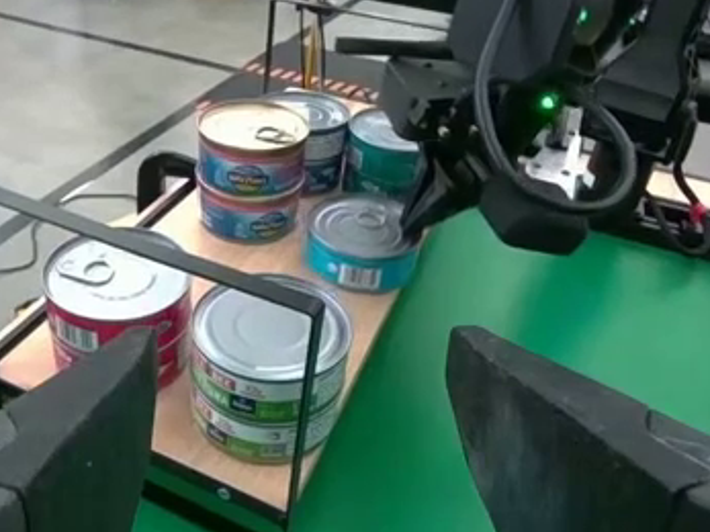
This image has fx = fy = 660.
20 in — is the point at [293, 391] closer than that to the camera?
Yes.

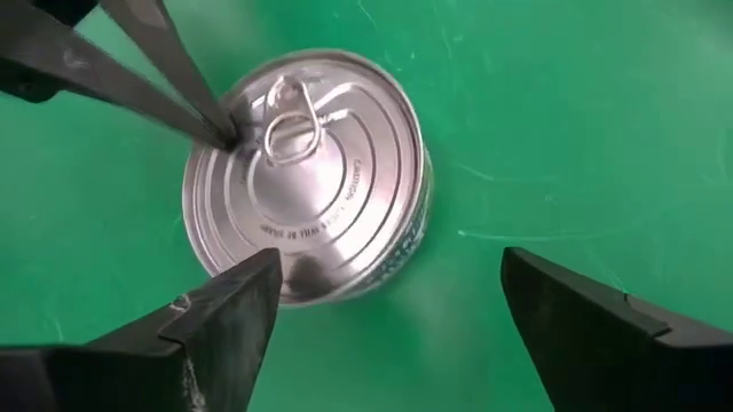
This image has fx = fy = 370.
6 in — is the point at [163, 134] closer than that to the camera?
No.

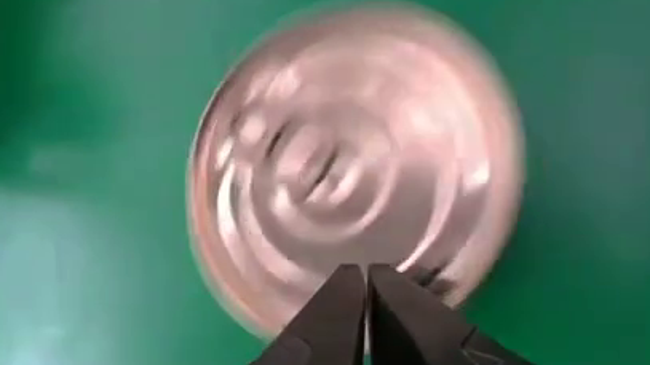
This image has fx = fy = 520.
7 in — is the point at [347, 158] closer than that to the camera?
Yes.

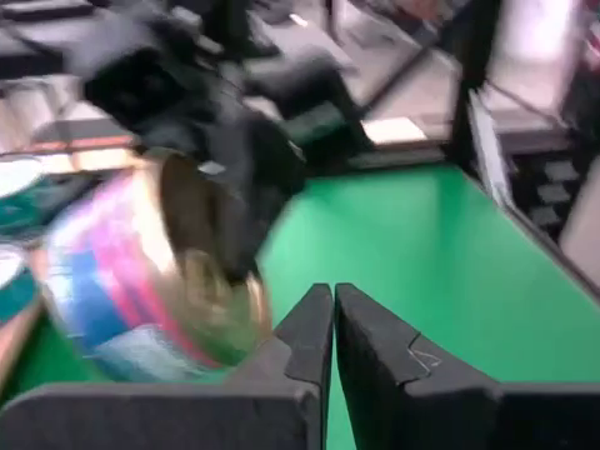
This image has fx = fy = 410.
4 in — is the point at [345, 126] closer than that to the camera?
No.

